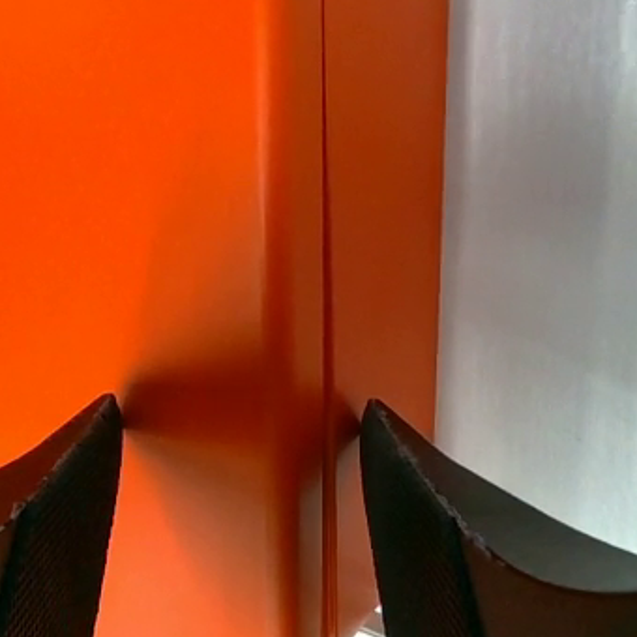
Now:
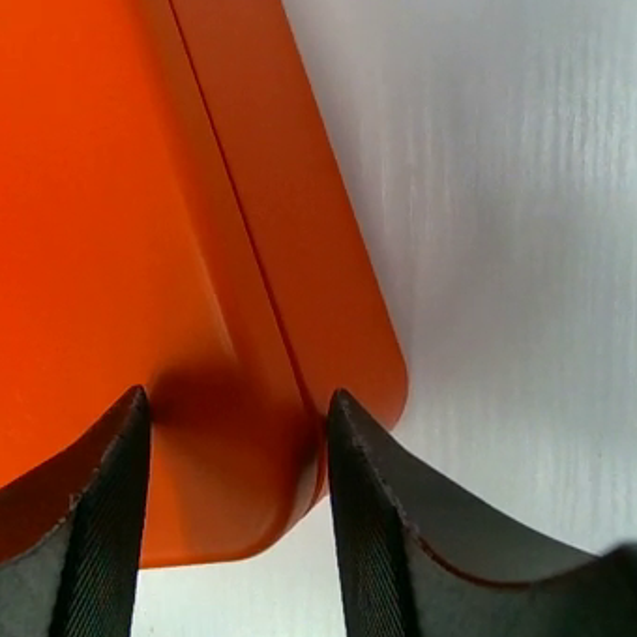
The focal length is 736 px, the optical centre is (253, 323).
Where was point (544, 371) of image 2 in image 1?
[534, 157]
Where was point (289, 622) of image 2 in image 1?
hidden
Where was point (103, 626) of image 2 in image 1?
on the gripper
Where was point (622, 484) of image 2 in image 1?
[618, 284]
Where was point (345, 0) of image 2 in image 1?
out of view
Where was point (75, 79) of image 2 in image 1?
out of view
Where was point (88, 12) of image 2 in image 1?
out of view
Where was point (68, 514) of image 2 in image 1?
on the gripper
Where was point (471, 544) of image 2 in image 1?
on the gripper
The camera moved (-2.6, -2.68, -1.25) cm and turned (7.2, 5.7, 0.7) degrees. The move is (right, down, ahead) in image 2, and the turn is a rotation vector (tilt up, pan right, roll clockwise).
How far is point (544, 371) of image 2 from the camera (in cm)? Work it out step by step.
In image 1: (534, 157)
Lens distortion: small
Without the rotation = (534, 157) rotated by (-7.2, -5.7, -0.7) degrees = (447, 253)
Disparity in y = 253 − 371 = -118 px
Pixels from centre = 253 − 323 = -70 px
Depth = (focal length × move down − pixels from centre × move ahead) / disparity = (736 × (-2.68) − (-70) × (-1.25)) / (-118) = (-1972.48 − 87.5) / (-118) = -2059.98 / (-118) = 17.5 cm
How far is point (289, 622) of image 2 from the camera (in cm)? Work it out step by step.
In image 1: hidden, so can't triangulate
Depth ≈ 22.8 cm
